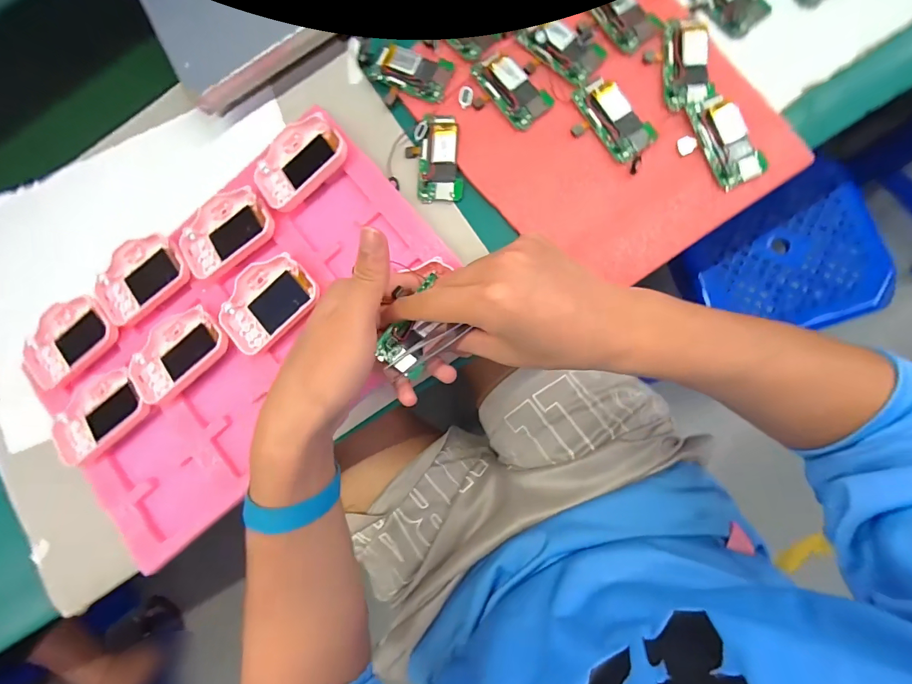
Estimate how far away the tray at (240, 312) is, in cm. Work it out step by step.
Endpoints: (67, 464), (390, 182)
True span ≈ 37.2 cm
Apparent span = sqrt((390 - 67)^2 + (464 - 182)^2) = 429 px
Focal length ≈ 410 px
Distance from the camera = focal length * true span / apparent span = 410 * 37.2 / 429 = 35.6 cm
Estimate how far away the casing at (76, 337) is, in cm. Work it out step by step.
Endpoints: (26, 376), (105, 311)
True span ≈ 9.3 cm
Apparent span = sqrt((105 - 26)^2 + (376 - 311)^2) = 102 px
Distance from the camera = focal length * true span / apparent span = 410 * 9.3 / 102 = 37.4 cm
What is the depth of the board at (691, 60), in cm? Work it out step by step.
Endpoints: (677, 20), (684, 109)
True span ≈ 7.1 cm
Apparent span = sqrt((684 - 677)^2 + (109 - 20)^2) = 89 px
Distance from the camera = focal length * true span / apparent span = 410 * 7.1 / 89 = 32.7 cm
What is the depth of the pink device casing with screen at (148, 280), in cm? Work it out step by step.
Endpoints: (102, 304), (176, 247)
True span ≈ 8.5 cm
Apparent span = sqrt((176 - 102)^2 + (304 - 247)^2) = 93 px
Distance from the camera = focal length * true span / apparent span = 410 * 8.5 / 93 = 37.5 cm
